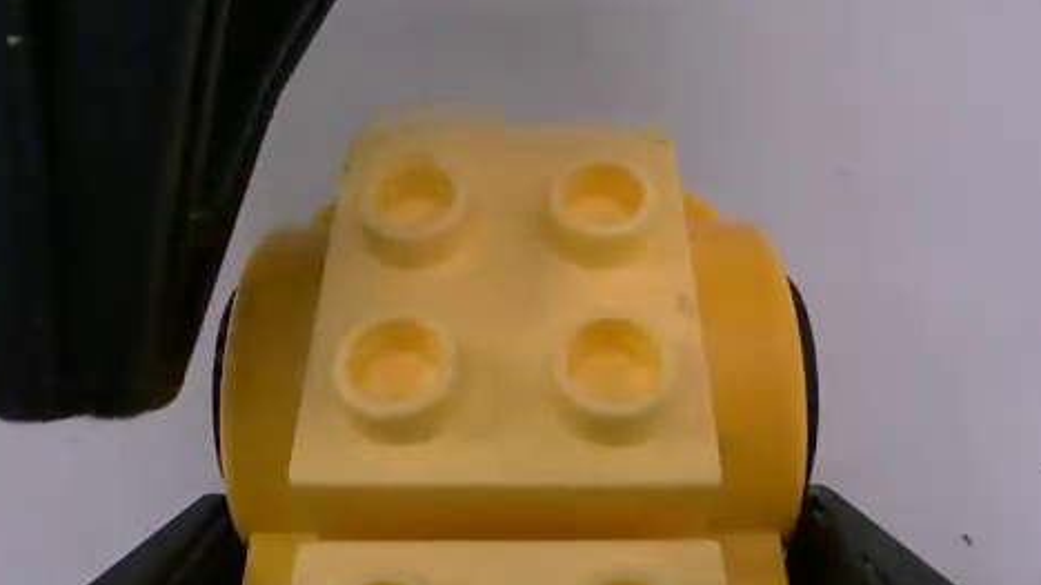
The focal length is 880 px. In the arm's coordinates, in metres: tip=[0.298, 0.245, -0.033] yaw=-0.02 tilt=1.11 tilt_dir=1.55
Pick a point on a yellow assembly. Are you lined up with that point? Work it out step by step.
Yellow assembly: at (501, 434)
Going straight down, the gripper lands at: (513, 541)
Error right in the image ≈ 0.000 m
Error up in the image ≈ -0.003 m
Image right, in the arm's axes = (cos(yaw), sin(yaw)) = (cos(-0.02), sin(-0.02)) = (1.000, -0.020)
Image up, in the arm's axes = (-sin(yaw), cos(yaw)) = (0.020, 1.000)
Move = error right * image right + error up * image up = 0.000 * (1.000, -0.020) + (-0.003) * (0.020, 1.000) = (0.000, -0.003) m
New position = tip + move = (0.298, 0.245) + (0.000, -0.003) = (0.298, 0.242) m
Distance to move = sqrt(0.000^2 + (-0.003)^2) = 0.003 m
Lined up (within 0.02 m)? 0.003 < 0.02, so yes
